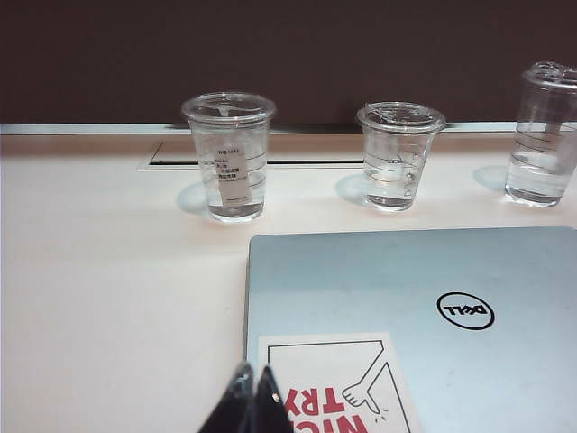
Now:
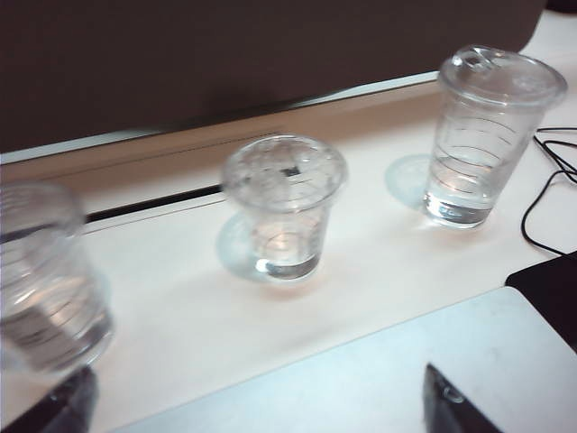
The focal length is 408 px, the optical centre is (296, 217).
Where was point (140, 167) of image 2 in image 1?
[284, 146]
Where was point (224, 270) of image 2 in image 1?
[339, 197]
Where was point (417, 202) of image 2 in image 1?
[499, 188]
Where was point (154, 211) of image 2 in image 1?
[293, 166]
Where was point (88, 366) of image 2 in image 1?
[244, 222]
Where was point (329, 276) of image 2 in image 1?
[420, 212]
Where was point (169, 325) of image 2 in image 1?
[299, 214]
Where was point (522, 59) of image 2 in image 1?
out of view
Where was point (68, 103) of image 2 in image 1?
hidden
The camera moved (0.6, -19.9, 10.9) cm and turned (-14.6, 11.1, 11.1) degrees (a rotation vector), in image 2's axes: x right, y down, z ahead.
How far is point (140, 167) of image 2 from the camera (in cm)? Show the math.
Same point in image 1: (284, 146)
Lens distortion: small
Without the rotation = (284, 146) rotated by (14.6, -11.1, -11.1) degrees = (173, 40)
Shift in y = 40 - 167 = -127 px
Pixels from centre = 40 - 217 = -177 px
Depth = (focal length · move down - pixels from centre · move ahead) / shift = (408 · (-19.9) - (-177) · 10.9) / (-127) = (-8119.2 - (-1929.3)) / (-127) = -6189.9 / (-127) = 48.7 cm
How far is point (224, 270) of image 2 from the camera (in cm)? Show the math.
Same point in image 1: (339, 197)
Lens distortion: small
Without the rotation = (339, 197) rotated by (14.6, -11.1, -11.1) degrees = (245, 89)
Shift in y = 89 - 270 = -181 px
Pixels from centre = 89 - 217 = -128 px
Depth = (focal length · move down - pixels from centre · move ahead) / shift = (408 · (-19.9) - (-128) · 10.9) / (-181) = (-8119.2 - (-1395.2)) / (-181) = -6724 / (-181) = 37.1 cm
